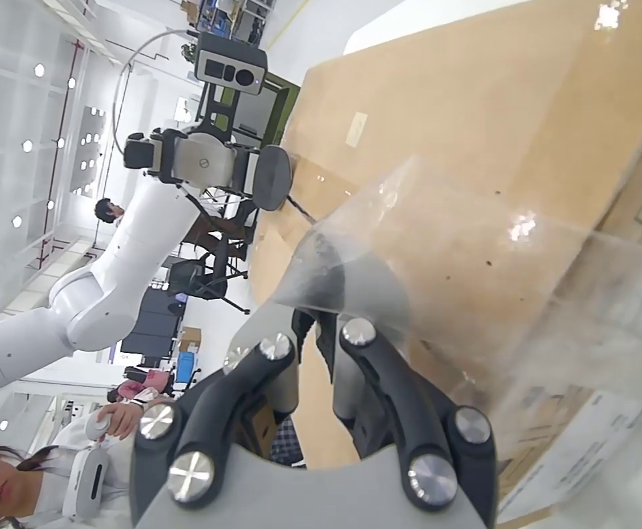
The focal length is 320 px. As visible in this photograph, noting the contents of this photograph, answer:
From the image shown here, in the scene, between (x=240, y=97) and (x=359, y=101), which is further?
(x=240, y=97)

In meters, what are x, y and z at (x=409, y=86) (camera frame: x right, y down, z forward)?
(0.043, -0.088, 0.152)

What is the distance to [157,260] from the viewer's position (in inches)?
17.93

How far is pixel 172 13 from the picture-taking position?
449.6cm

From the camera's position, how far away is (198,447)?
63 mm

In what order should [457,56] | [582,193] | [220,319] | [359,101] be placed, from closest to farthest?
[582,193]
[457,56]
[359,101]
[220,319]

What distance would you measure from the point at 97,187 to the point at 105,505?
6.54 meters

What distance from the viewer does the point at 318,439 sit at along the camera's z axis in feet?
0.59

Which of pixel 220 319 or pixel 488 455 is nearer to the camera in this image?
pixel 488 455

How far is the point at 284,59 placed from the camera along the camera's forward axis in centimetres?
349.7

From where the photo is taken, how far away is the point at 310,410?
0.19 m

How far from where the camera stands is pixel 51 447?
2.634 feet

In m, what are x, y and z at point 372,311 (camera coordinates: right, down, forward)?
(0.015, 0.014, 0.099)

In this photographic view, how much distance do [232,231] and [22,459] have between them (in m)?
2.37

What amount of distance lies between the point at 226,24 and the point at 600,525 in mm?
5949

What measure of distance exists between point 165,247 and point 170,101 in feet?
20.73

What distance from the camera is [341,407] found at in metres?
0.10

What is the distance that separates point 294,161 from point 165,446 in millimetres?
264

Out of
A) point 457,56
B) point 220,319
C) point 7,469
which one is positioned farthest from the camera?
point 220,319

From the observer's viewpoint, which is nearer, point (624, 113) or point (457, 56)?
point (624, 113)

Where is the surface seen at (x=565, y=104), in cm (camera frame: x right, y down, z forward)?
(7.4, -4.9, 8.9)

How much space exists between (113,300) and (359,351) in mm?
486

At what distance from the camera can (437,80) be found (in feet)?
0.44
